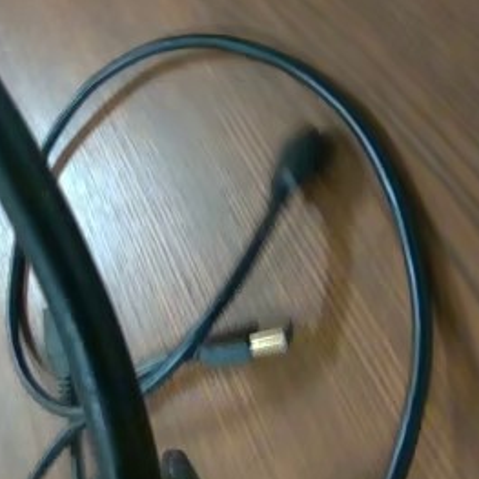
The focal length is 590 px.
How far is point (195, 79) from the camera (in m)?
0.246
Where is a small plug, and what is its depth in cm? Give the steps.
Location: (306, 155)
Edge pixels: (290, 194), (316, 130)
Size in the image = √((316 − 290)² + (194 − 130)²) = 69 px
Physical size ≈ 2.4 cm
Distance from the camera = focal length × physical size / size in the image = 590 × 2.4 / 69 = 20.5 cm
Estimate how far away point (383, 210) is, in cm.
18.8
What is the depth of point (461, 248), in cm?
17.2
